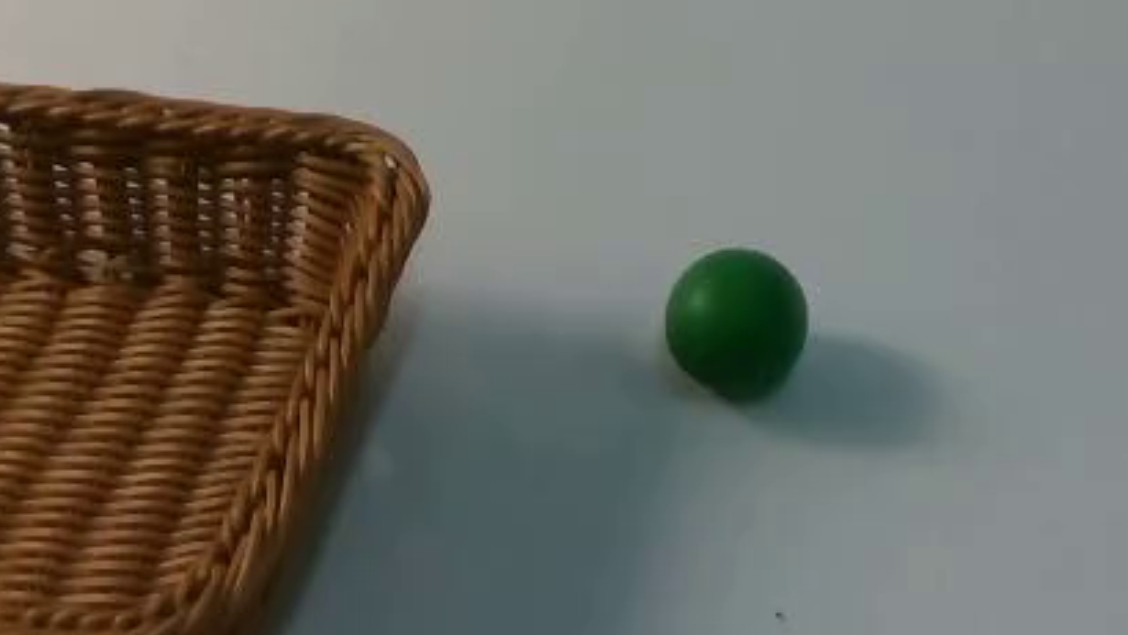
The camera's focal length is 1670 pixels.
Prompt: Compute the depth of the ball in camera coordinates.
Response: 497 mm

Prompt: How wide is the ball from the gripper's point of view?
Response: 44 mm

